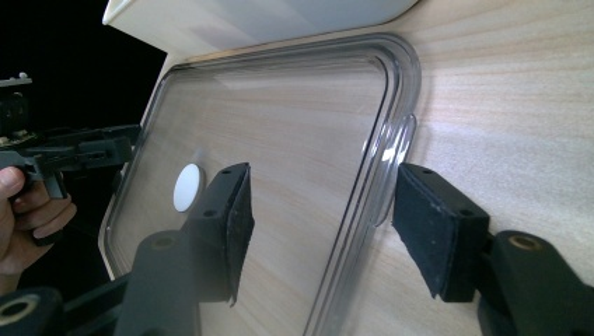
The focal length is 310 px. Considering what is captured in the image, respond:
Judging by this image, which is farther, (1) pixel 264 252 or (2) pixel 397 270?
(1) pixel 264 252

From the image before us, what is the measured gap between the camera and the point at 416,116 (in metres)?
0.11

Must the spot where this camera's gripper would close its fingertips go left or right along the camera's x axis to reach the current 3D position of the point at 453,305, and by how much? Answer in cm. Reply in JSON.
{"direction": "right", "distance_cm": 3.6}

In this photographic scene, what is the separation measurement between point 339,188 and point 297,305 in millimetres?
51

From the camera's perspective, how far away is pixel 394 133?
0.12 m

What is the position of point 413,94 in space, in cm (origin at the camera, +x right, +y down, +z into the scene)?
(4.4, -2.7, 11.5)

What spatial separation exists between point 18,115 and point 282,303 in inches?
13.14

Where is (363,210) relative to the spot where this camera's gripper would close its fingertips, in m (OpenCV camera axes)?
(0.017, 0.010, 0.003)

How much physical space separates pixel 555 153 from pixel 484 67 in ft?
0.12

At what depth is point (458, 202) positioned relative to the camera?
0.225ft

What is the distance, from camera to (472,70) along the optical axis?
0.10 m

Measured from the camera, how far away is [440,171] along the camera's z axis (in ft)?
0.33

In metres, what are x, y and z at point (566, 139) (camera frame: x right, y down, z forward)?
(0.072, -0.007, 0.081)

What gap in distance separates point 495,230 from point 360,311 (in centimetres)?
5.2

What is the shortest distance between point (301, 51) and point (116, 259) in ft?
0.83

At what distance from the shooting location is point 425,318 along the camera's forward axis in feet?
0.30

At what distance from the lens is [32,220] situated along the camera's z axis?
11.28 inches

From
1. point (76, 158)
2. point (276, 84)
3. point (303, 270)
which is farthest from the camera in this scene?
point (76, 158)

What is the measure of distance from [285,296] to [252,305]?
2.2 centimetres

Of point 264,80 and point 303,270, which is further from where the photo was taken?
point 264,80

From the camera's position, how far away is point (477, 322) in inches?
2.82

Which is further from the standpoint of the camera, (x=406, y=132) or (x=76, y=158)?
(x=76, y=158)

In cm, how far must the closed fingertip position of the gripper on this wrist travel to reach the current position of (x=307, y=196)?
2.7

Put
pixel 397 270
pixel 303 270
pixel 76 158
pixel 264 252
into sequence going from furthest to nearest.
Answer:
pixel 76 158
pixel 264 252
pixel 303 270
pixel 397 270

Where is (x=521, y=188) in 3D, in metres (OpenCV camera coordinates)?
(0.063, 0.006, 0.084)

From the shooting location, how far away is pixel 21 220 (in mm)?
285

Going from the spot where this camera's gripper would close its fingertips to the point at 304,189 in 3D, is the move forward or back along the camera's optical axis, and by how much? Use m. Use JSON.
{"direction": "forward", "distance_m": 0.029}
